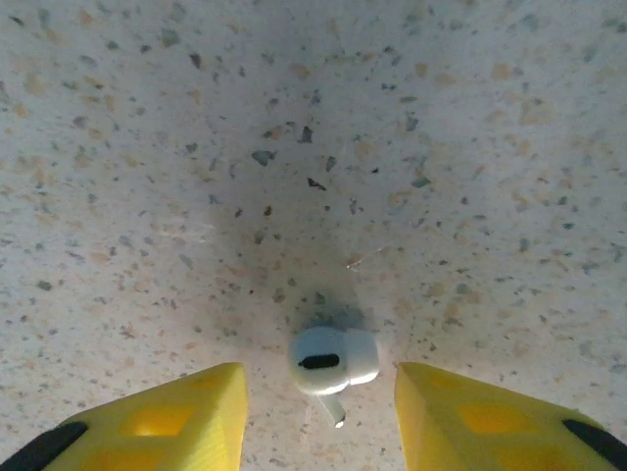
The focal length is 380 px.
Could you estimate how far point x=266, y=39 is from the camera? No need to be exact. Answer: About 3 inches.
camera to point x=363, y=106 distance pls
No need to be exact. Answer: About 3 inches.
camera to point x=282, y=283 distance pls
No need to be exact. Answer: About 4 inches.
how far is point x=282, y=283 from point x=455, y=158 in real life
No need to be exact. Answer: About 2 inches.
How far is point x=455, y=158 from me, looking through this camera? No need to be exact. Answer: About 3 inches.
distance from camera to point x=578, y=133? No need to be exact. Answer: About 3 inches.
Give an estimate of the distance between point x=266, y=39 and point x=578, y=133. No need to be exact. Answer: About 2 inches.
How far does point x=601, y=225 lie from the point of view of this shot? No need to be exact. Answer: About 3 inches.
